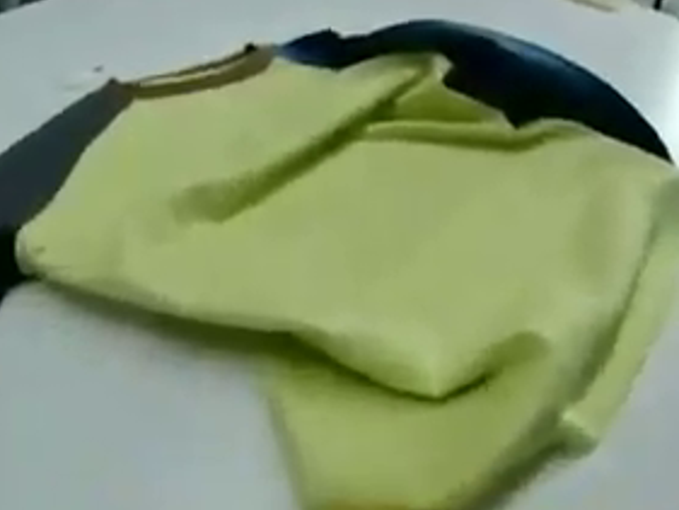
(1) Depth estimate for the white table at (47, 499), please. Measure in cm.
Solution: 11.6
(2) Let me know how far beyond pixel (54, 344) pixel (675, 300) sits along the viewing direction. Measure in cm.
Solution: 3.4
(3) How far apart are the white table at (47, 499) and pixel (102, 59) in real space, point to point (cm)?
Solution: 40.3
